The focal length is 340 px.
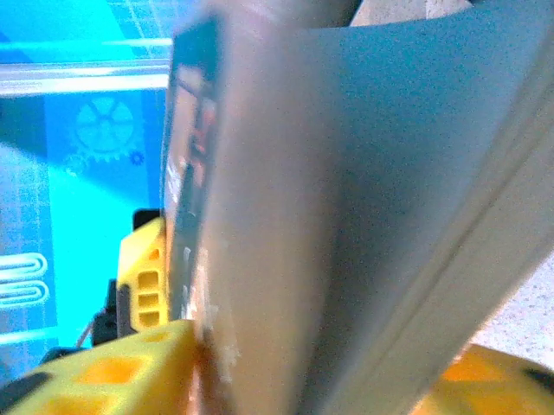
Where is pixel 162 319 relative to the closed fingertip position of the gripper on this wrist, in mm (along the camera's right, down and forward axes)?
(-63, 23, 86)

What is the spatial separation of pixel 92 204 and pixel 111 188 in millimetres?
48

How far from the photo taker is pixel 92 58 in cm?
67.1

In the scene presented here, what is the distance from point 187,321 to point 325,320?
0.135 feet

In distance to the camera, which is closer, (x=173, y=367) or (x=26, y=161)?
(x=173, y=367)

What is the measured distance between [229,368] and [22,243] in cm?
74.9

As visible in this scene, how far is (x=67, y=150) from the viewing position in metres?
0.681

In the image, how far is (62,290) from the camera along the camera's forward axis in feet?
2.148

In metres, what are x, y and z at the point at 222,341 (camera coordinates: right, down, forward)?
(-0.013, 0.032, 0.082)

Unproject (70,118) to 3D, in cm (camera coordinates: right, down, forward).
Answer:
(-42.5, -18.9, 68.7)

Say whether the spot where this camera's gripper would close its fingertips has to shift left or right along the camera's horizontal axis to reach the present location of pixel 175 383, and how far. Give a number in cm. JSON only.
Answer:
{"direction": "left", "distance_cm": 2.4}

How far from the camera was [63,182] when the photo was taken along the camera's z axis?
675mm

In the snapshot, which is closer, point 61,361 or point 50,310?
point 61,361

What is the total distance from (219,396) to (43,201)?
74.0 cm

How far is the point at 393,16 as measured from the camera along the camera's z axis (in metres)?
0.450

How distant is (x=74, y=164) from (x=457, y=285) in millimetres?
775

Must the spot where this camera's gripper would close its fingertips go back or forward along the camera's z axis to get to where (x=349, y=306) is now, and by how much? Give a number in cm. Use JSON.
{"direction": "back", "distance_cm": 3.2}

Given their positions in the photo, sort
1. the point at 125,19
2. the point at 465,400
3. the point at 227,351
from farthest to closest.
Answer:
the point at 125,19, the point at 227,351, the point at 465,400

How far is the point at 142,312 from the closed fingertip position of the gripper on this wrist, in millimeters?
108

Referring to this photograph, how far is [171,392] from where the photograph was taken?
0.071m

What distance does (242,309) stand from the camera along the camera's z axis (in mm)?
78

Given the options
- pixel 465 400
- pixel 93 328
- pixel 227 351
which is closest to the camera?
pixel 465 400

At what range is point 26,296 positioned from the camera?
0.643 metres

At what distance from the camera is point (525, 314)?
28.4 cm

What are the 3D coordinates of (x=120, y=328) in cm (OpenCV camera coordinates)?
(-8.1, 6.0, 17.2)

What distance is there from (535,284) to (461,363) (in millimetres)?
268
